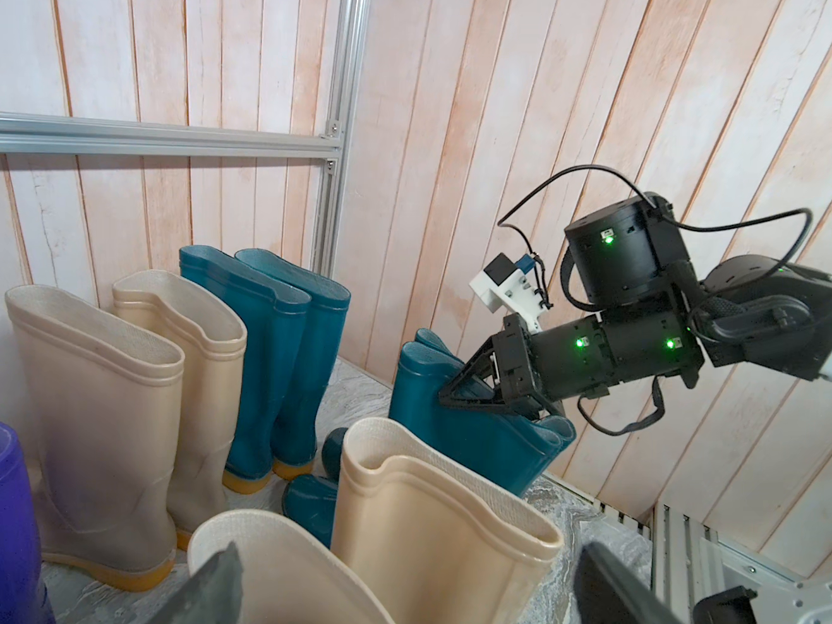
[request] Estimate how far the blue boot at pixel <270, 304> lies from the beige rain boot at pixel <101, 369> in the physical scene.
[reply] 158 mm.
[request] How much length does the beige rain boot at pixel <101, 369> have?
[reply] 268 mm.
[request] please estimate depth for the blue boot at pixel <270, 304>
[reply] 444 mm.
